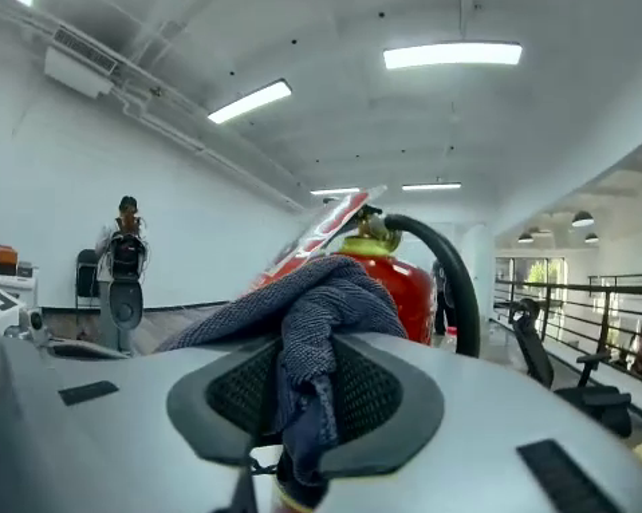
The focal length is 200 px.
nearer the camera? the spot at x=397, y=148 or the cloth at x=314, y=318 The cloth at x=314, y=318.
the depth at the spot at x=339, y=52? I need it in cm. 180.9 cm.
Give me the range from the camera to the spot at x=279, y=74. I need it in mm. 2188 mm.
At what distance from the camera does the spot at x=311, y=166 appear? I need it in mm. 5105 mm.
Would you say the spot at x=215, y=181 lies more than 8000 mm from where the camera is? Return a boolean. False
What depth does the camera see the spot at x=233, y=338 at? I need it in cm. 9.2 cm.
